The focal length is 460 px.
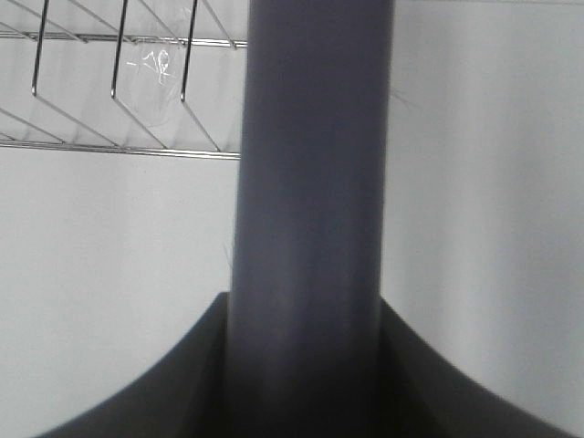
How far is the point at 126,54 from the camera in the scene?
1.123ft

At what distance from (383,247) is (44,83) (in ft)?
0.911

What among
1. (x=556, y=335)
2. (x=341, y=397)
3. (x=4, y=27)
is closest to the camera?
(x=341, y=397)

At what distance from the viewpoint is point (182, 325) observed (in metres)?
0.325

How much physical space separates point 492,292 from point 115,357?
0.877 feet

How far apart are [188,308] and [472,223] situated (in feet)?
0.687

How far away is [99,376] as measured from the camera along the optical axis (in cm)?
32.4

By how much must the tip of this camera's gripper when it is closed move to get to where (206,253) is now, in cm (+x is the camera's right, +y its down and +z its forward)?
(-6.2, 0.5, 20.9)

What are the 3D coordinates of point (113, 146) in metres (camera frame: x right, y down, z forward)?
(-0.131, -0.042, 0.338)

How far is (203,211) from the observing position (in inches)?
13.06

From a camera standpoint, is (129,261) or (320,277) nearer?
(320,277)

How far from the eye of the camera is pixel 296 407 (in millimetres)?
90

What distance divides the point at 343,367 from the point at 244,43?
296 mm

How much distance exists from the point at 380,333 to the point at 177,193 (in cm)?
26.3

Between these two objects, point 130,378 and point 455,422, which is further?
point 130,378

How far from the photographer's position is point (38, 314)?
1.081 feet

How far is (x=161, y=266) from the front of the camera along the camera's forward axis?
33.0 centimetres

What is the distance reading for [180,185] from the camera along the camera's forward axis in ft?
1.096

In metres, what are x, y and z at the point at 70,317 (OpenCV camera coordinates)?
(-0.158, 0.081, 0.328)

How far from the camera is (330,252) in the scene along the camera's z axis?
0.094 m

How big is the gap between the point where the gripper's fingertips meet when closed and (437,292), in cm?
22.5

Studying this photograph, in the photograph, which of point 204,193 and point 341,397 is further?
point 204,193

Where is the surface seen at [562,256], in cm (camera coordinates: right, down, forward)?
(18.6, 3.7, 31.7)

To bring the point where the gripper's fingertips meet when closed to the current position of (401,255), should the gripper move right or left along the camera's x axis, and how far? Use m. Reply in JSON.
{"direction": "right", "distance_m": 0.077}

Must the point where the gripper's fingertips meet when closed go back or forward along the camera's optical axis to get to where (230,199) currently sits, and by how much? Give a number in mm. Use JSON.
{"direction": "forward", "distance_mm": 212}

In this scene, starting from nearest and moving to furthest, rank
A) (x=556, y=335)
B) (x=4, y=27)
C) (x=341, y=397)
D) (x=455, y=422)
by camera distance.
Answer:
(x=455, y=422)
(x=341, y=397)
(x=556, y=335)
(x=4, y=27)

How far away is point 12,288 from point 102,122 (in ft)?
0.446
